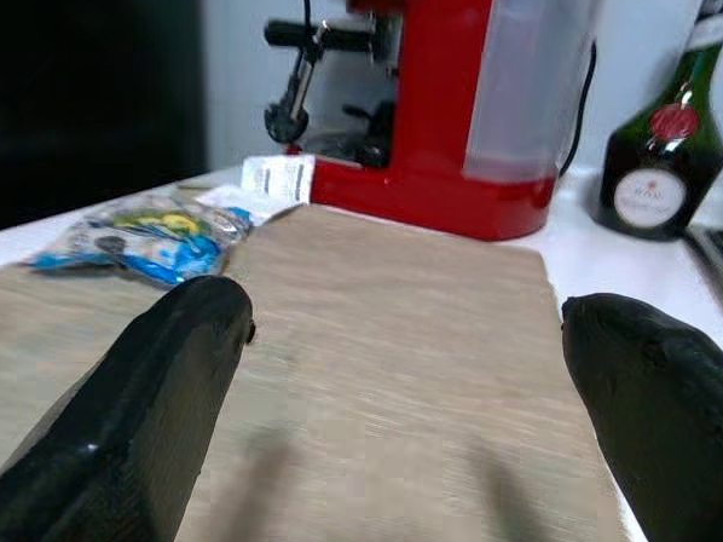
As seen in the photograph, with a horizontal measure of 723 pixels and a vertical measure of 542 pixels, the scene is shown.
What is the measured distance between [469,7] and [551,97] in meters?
0.098

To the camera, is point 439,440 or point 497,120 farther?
point 497,120

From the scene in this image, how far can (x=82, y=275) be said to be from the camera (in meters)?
0.280

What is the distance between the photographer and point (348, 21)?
48.0cm

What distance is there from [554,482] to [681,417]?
12.7 centimetres

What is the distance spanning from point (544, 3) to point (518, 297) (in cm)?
22.1

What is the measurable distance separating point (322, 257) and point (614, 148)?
12.90 inches

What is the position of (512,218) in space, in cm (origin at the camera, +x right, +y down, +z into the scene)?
(13.3, -4.7, 42.6)

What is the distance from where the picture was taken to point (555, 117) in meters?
0.404

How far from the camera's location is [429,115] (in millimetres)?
407

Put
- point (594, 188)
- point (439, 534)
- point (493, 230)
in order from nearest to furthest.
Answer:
point (439, 534) < point (493, 230) < point (594, 188)

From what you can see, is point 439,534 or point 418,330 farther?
point 418,330

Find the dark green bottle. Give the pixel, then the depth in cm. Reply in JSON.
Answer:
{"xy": [659, 144], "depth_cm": 43.9}

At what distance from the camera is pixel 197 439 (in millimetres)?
79

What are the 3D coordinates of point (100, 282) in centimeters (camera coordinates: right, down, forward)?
(-14.8, 0.6, 27.4)

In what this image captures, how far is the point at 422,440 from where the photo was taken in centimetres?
19.1

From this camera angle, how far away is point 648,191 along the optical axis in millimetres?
451

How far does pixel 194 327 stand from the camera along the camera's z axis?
0.075m
